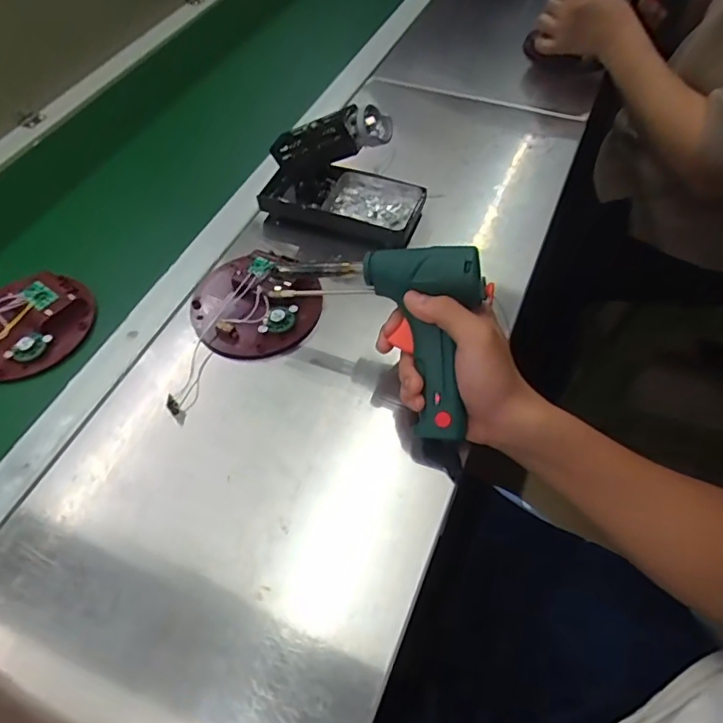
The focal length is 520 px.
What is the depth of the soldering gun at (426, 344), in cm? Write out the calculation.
Endpoints: (398, 249), (462, 441)
Real size ≈ 15.6 cm
Apparent size = sqrt((462 - 398)^2 + (441 - 249)^2) = 202 px
Depth = focal length * real size / apparent size = 520 * 15.6 / 202 = 40.2 cm
